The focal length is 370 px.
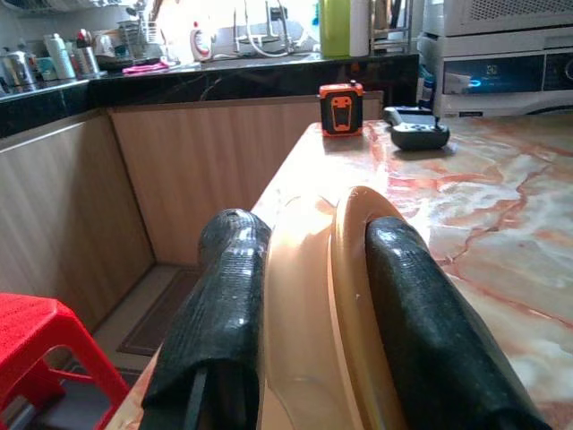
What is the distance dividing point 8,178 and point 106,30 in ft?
2.797

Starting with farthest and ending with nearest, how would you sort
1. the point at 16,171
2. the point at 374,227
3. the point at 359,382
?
1. the point at 16,171
2. the point at 374,227
3. the point at 359,382

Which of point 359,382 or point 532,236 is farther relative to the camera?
point 532,236

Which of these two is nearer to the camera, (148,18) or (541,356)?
(541,356)

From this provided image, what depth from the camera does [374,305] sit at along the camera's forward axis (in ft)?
0.243

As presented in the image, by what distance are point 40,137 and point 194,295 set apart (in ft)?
3.946

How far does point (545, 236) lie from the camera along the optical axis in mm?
339

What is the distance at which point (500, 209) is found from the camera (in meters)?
0.393

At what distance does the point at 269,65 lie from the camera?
3.459 feet

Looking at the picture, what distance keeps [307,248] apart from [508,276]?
27.6cm

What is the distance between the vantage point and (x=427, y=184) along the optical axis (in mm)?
468

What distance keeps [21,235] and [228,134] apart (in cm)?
65.2

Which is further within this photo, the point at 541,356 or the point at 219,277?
the point at 541,356

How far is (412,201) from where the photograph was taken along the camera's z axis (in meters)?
0.429

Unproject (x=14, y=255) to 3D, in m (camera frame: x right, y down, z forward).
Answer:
(-0.745, 0.116, 0.958)

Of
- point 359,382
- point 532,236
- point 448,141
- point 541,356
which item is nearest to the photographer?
point 359,382

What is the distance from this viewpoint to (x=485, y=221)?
37.3 cm

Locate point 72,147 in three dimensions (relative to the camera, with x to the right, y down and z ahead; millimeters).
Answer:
(-684, -202, 1112)

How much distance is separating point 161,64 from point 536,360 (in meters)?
1.508

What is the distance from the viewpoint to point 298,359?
0.228 ft

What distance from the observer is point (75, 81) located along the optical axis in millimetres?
1208

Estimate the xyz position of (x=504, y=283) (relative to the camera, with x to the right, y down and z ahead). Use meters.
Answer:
(0.169, 0.057, 0.286)

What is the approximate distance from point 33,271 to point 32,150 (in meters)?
0.342
